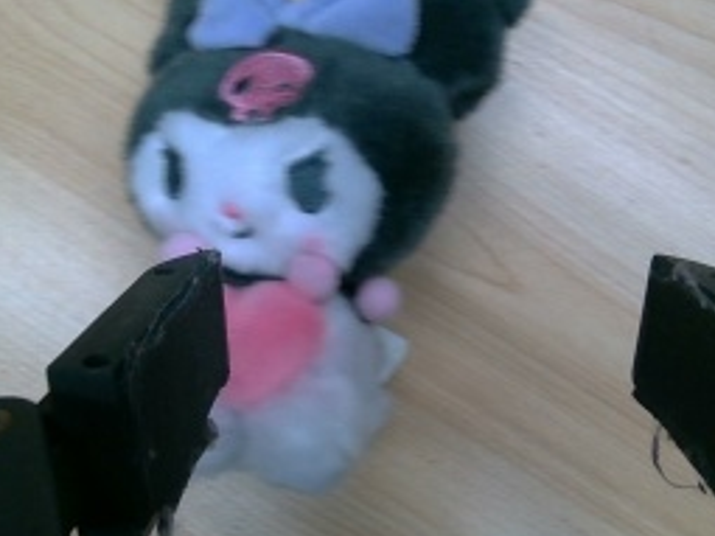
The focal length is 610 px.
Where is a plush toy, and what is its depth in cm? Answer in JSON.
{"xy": [312, 91], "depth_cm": 11.8}
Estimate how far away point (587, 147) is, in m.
0.170
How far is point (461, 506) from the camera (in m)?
0.167
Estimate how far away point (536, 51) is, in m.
0.170
